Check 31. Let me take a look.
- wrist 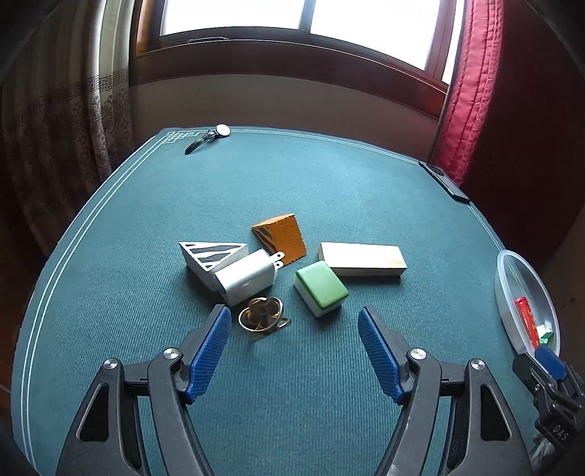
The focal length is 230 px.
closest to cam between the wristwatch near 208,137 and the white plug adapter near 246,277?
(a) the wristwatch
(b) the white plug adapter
(b) the white plug adapter

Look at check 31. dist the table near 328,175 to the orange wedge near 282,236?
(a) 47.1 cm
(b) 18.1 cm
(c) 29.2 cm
(b) 18.1 cm

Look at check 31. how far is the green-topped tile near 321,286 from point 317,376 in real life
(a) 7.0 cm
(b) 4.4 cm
(a) 7.0 cm

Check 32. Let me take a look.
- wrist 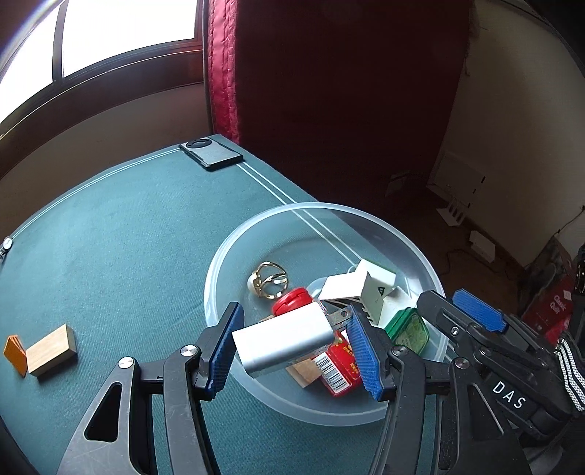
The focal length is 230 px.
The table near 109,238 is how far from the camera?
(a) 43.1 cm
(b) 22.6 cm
(b) 22.6 cm

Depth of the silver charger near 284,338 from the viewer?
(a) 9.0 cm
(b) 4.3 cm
(a) 9.0 cm

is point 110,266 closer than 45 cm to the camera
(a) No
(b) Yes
(b) Yes

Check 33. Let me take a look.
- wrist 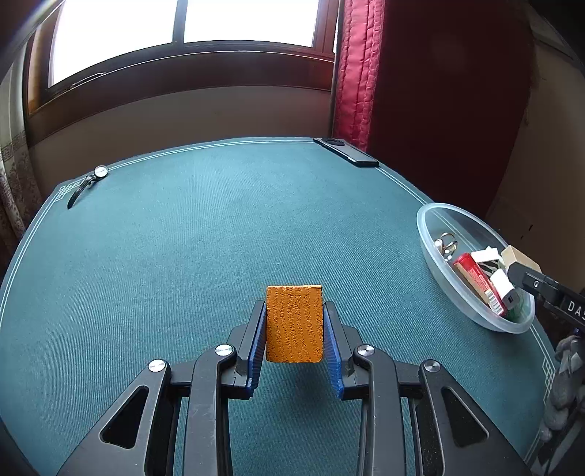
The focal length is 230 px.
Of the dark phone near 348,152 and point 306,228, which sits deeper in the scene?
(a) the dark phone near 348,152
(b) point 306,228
(a) the dark phone near 348,152

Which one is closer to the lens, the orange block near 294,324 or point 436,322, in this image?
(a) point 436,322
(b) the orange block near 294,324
(b) the orange block near 294,324

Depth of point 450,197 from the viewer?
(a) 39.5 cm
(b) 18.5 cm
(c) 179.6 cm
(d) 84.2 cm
(d) 84.2 cm

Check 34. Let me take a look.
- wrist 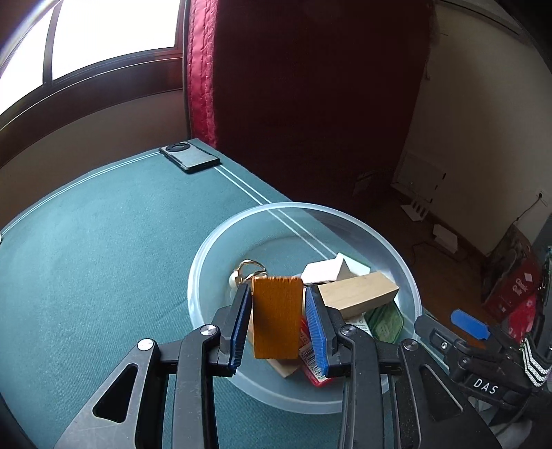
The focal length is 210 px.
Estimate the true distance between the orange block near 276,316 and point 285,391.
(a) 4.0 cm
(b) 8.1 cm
(b) 8.1 cm

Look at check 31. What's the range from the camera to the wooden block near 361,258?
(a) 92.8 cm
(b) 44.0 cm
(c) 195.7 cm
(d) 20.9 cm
(d) 20.9 cm

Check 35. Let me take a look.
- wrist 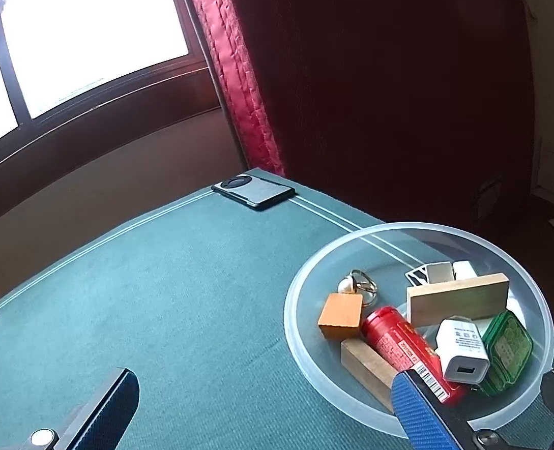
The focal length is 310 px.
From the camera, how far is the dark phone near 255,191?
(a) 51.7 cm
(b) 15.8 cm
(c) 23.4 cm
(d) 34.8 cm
(a) 51.7 cm

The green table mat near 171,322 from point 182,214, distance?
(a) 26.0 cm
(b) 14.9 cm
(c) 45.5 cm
(a) 26.0 cm

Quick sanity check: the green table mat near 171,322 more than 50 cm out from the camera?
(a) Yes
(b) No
(b) No

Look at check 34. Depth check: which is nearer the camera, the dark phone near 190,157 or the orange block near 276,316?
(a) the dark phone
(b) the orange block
(b) the orange block

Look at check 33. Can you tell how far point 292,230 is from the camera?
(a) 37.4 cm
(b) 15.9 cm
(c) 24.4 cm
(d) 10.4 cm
(c) 24.4 cm

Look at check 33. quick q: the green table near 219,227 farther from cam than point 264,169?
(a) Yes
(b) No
(b) No

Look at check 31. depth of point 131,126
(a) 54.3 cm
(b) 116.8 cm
(a) 54.3 cm

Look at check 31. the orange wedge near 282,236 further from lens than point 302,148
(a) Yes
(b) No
(b) No

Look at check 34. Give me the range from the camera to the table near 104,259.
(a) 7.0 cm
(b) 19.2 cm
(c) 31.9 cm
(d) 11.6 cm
(b) 19.2 cm

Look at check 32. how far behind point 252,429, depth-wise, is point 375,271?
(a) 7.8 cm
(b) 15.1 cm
(a) 7.8 cm

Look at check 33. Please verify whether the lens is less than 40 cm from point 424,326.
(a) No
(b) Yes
(b) Yes

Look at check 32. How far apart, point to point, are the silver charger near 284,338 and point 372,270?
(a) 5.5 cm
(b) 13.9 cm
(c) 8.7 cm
(b) 13.9 cm

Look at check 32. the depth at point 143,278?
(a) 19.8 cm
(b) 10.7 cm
(a) 19.8 cm

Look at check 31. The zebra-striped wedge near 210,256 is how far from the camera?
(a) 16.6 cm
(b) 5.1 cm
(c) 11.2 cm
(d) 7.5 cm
(a) 16.6 cm

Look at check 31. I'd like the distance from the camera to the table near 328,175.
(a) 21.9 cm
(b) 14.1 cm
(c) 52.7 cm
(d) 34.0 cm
(d) 34.0 cm

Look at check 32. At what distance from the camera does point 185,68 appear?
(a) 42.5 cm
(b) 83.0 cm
(a) 42.5 cm

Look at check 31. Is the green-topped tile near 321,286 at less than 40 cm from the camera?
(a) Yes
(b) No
(a) Yes

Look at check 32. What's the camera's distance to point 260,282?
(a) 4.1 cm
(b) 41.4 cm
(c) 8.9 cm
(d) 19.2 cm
(d) 19.2 cm

